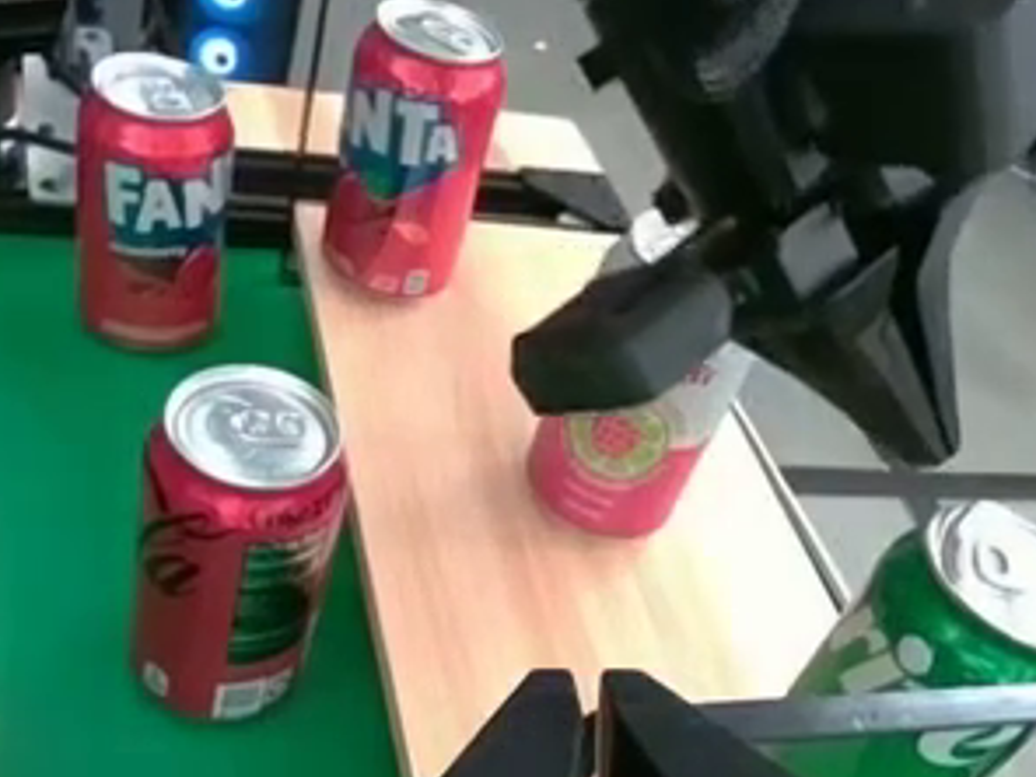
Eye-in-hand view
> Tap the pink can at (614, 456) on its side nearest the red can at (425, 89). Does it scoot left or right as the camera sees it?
right
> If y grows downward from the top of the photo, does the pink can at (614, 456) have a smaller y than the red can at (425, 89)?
no
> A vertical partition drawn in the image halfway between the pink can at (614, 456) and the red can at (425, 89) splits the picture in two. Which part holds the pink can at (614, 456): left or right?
right
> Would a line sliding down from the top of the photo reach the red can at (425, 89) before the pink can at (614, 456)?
yes
